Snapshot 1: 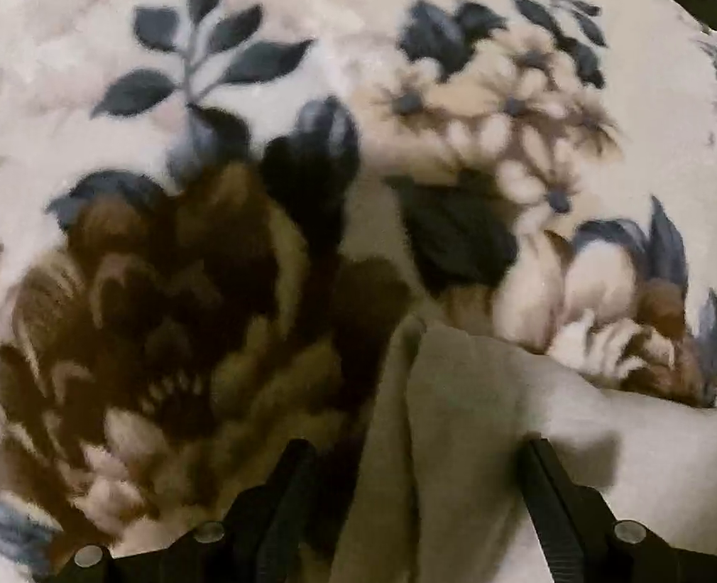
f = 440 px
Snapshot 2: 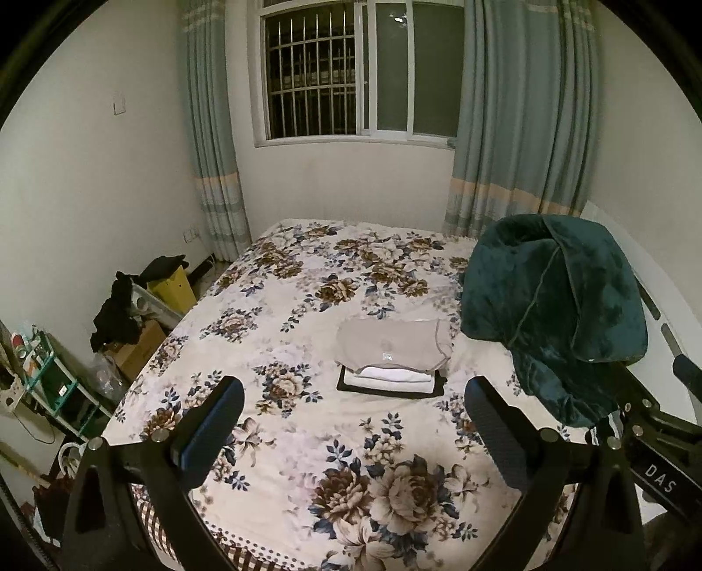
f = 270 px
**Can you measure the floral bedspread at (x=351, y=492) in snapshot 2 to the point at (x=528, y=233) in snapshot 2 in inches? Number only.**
32.7

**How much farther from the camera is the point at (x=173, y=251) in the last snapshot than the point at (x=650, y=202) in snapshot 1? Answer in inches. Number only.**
64.7

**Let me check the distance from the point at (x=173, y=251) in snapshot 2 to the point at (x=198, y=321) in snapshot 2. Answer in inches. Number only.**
51.3

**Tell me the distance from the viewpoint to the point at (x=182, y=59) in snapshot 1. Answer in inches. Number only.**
4.9

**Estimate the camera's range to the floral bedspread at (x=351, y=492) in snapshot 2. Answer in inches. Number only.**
19.6

